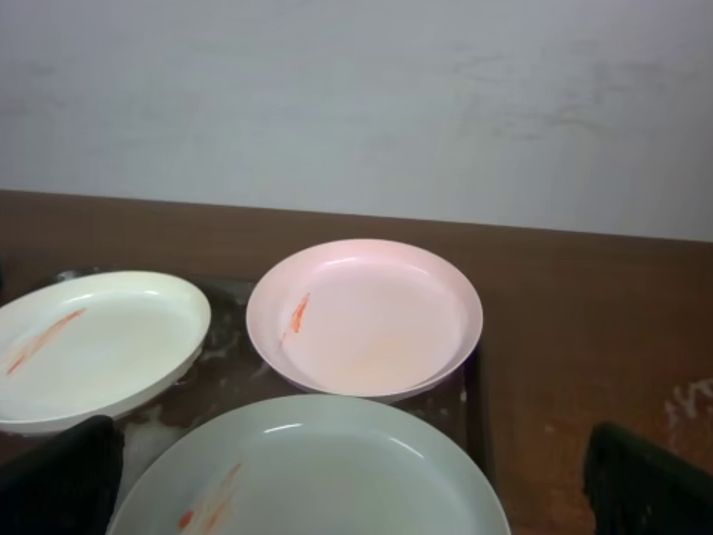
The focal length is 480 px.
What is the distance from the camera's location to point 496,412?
1.087 feet

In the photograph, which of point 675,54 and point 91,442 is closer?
point 91,442

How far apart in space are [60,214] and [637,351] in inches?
26.44

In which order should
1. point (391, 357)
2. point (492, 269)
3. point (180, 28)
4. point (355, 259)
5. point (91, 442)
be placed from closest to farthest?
point (91, 442) → point (391, 357) → point (355, 259) → point (492, 269) → point (180, 28)

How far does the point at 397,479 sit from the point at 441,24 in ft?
1.496

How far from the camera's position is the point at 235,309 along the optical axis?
1.417 ft

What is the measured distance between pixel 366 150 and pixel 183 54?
0.248m

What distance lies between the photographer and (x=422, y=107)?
1.835 feet

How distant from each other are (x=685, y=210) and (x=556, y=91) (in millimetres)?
212

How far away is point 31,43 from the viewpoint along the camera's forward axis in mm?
598

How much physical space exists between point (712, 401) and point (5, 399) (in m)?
0.498

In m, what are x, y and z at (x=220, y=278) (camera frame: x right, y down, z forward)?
(-0.136, 0.011, 0.481)

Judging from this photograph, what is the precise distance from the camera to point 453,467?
0.267 metres

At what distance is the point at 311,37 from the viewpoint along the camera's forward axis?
0.542m

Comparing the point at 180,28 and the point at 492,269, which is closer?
the point at 492,269

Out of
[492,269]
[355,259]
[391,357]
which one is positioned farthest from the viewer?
[492,269]

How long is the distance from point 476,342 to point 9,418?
1.066 feet

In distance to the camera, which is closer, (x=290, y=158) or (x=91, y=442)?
(x=91, y=442)

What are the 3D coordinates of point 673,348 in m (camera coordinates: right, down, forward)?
(0.260, 0.066, 0.396)

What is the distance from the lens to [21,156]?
0.683 metres

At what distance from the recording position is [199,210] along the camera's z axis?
0.645 meters

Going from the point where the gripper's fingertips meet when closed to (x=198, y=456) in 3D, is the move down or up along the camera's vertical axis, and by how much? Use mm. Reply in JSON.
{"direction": "down", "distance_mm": 72}

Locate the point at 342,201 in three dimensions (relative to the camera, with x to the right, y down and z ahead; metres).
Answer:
(-0.019, -0.087, 0.632)

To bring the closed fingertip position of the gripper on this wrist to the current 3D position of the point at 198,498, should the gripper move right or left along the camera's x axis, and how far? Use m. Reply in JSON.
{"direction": "left", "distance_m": 0.083}

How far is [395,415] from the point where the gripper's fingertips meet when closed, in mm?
210

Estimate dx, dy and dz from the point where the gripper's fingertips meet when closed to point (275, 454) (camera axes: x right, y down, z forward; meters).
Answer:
(-0.047, 0.076, 0.191)

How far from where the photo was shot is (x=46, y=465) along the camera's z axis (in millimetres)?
72
